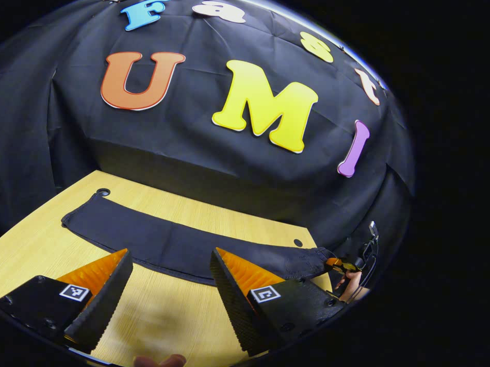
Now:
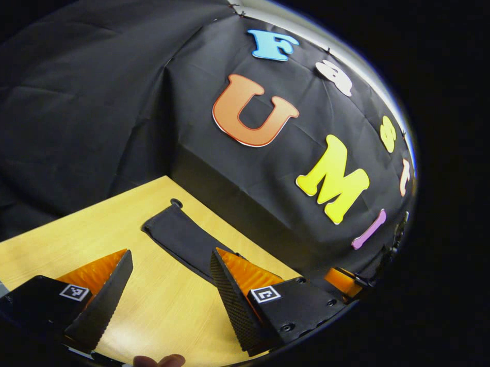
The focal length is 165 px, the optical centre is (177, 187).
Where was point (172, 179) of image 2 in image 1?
[101, 170]
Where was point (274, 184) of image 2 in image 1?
[190, 134]
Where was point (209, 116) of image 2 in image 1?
[100, 101]
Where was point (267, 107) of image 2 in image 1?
[150, 66]
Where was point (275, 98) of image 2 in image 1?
[154, 55]
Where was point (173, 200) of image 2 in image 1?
[99, 190]
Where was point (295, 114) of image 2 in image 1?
[181, 58]
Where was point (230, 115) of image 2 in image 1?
[118, 90]
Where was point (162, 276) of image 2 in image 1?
[84, 263]
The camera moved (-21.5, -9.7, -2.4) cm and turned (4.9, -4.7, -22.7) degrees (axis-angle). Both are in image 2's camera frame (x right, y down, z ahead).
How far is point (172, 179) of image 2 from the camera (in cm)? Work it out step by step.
In image 1: (101, 170)
Lens distortion: too large to triangulate
Estimated depth ≈ 75.5 cm
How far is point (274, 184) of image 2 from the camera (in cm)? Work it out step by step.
In image 1: (190, 134)
Lens distortion: too large to triangulate
Estimated depth ≈ 54.2 cm
